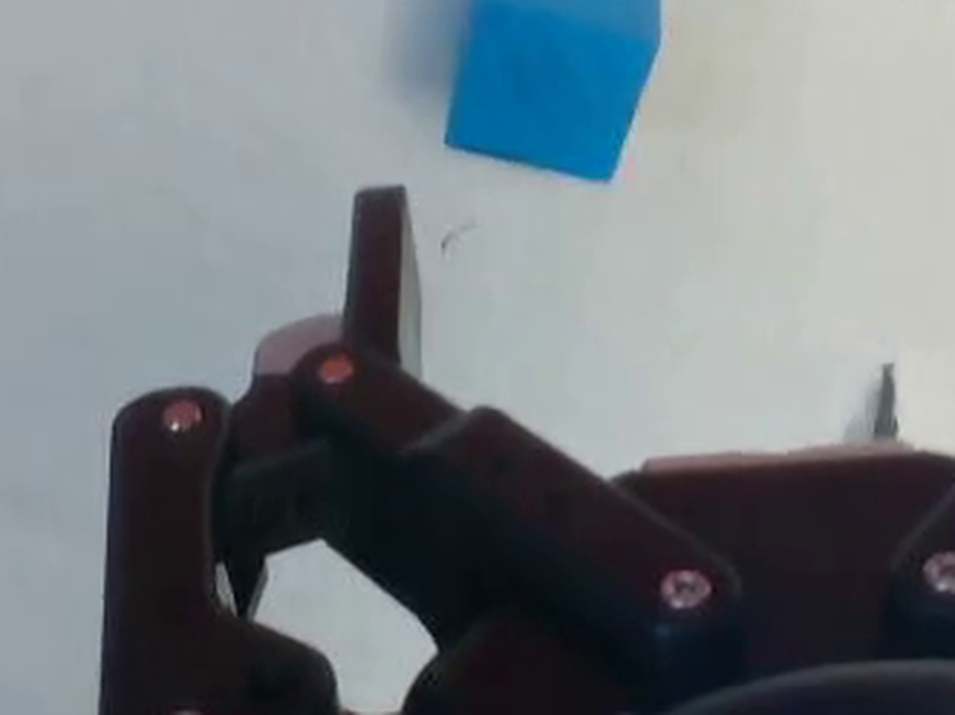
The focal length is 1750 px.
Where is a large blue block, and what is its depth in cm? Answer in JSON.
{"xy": [552, 47], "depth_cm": 45.7}
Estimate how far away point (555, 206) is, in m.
0.547
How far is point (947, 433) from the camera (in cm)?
60.4
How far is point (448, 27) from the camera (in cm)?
50.6
